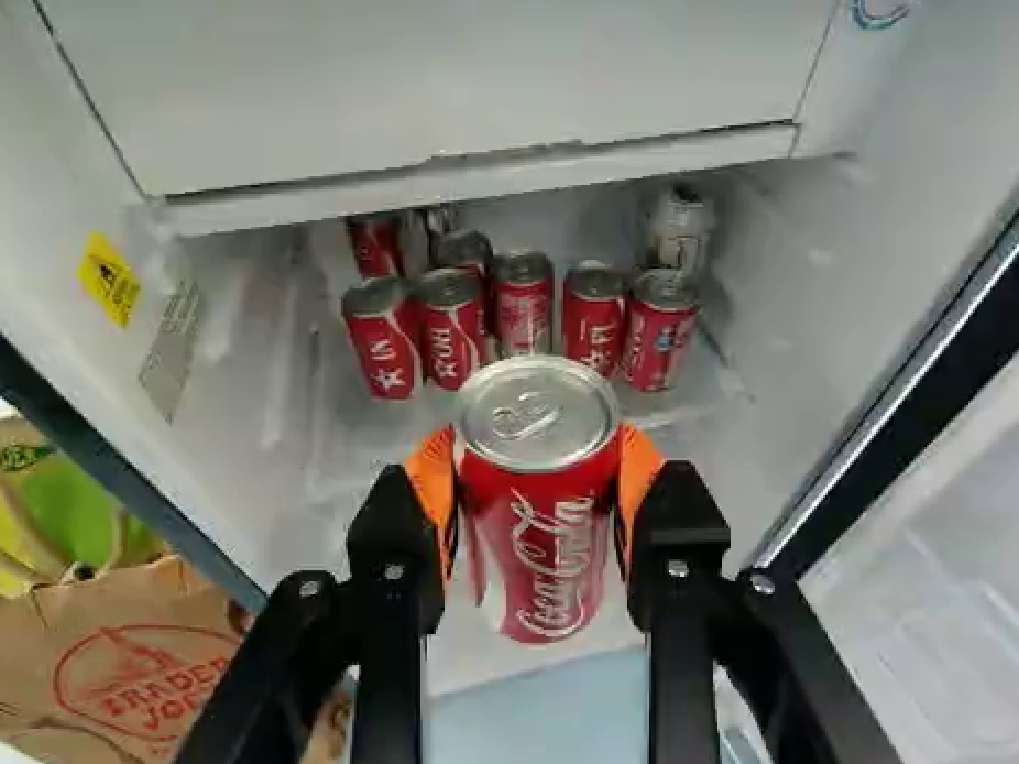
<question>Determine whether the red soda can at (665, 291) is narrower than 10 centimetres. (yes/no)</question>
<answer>yes</answer>
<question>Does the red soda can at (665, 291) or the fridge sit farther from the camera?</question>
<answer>the red soda can</answer>
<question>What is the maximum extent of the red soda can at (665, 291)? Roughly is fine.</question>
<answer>11 centimetres</answer>
